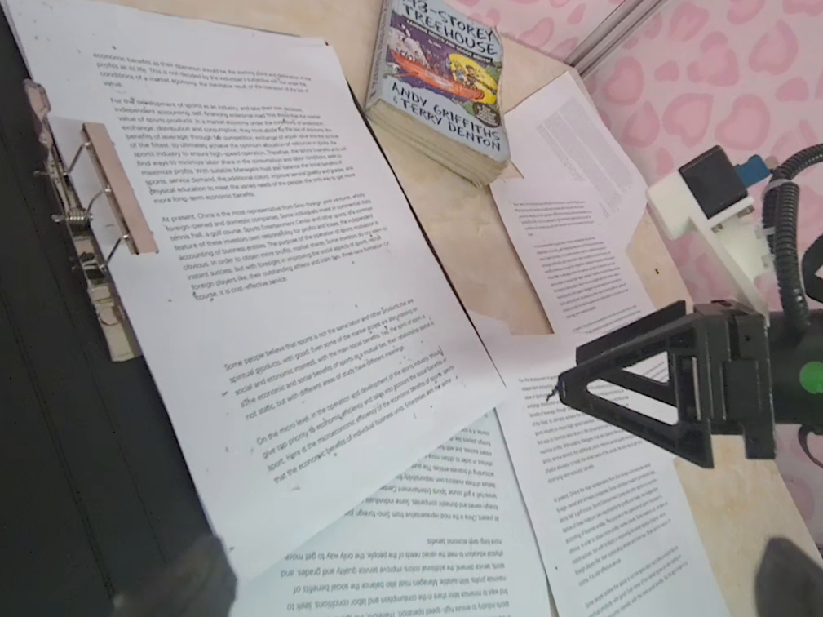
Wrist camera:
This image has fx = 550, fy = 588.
Quick one: depth of the sheet at <316, 356>? Use mm. 315mm.
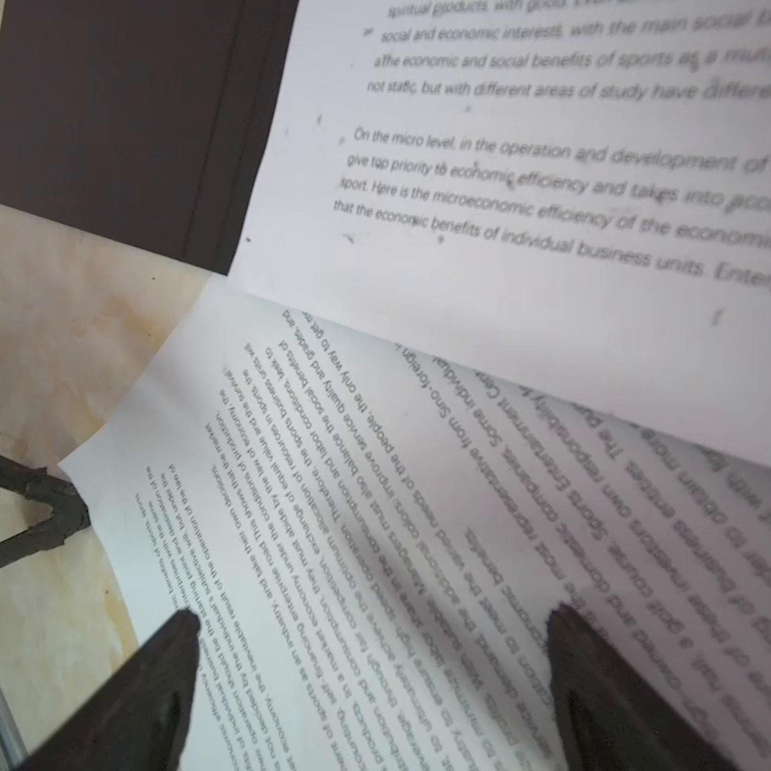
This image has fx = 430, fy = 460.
Quick one: depth of the book at <586, 349>? Use mm. 93mm.
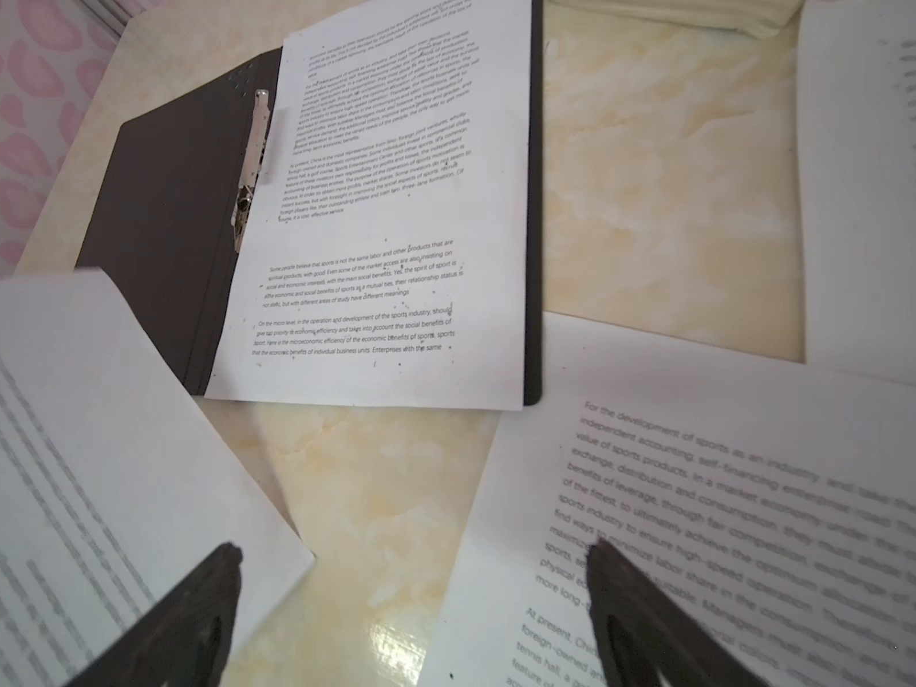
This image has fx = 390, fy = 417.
Quick one: depth of the book at <56, 485>? Use mm. 181mm.
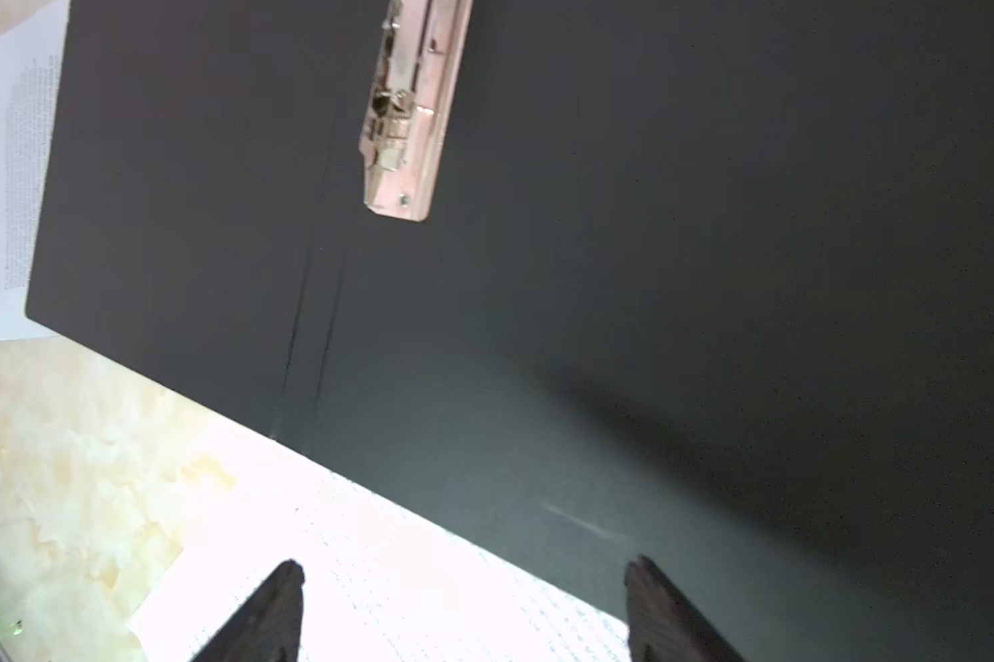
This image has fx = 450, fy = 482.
Quick one: depth of the metal clip? Use mm. 157mm.
